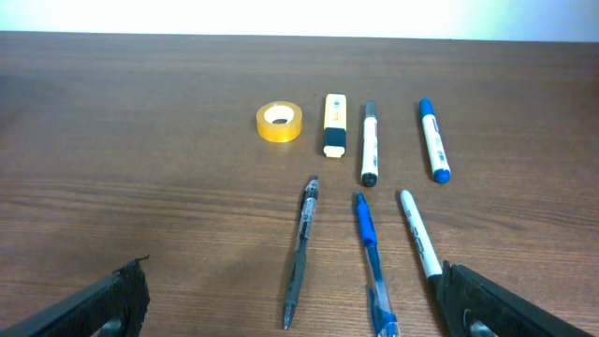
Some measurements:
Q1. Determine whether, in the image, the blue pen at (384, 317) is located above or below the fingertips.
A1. below

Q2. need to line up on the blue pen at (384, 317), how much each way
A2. 2.3 inches to the right; 4.2 inches down

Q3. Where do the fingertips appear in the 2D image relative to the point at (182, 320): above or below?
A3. above

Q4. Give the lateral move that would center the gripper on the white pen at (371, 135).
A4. 3.1 inches to the right

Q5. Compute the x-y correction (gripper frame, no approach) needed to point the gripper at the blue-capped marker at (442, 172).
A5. 5.6 inches to the right; 2.2 inches down

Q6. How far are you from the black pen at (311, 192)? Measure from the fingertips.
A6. 7.4 inches

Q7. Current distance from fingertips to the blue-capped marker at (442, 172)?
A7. 9.8 inches

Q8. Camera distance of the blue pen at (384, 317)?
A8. 8.0 inches

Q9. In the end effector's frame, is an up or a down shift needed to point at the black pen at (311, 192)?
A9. down

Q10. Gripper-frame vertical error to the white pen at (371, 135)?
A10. 1.4 inches down

